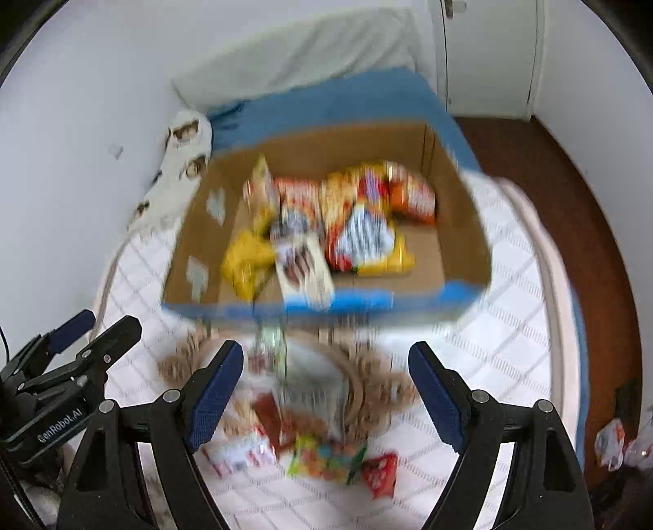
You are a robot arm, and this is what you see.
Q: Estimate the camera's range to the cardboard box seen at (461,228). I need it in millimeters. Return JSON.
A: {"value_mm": 264}
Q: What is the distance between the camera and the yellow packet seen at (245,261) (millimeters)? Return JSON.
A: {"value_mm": 339}
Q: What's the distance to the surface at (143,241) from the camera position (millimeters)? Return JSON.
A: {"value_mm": 398}
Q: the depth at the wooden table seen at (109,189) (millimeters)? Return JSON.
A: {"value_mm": null}
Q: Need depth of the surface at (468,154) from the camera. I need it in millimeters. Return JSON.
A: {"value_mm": 850}
